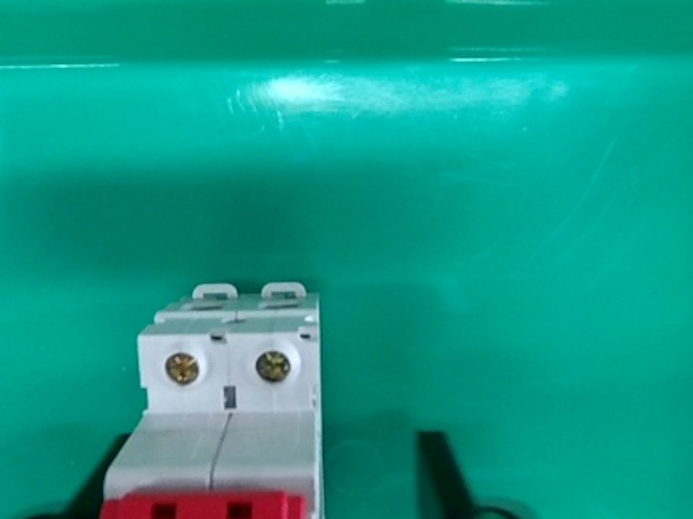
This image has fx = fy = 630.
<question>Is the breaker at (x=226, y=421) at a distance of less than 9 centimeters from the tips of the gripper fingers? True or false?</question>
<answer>true</answer>
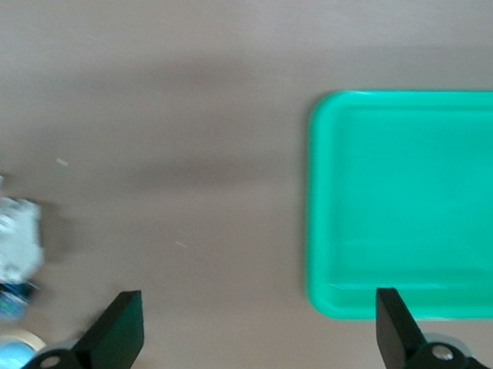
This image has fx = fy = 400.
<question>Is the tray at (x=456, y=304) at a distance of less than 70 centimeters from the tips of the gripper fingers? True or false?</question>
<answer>true</answer>
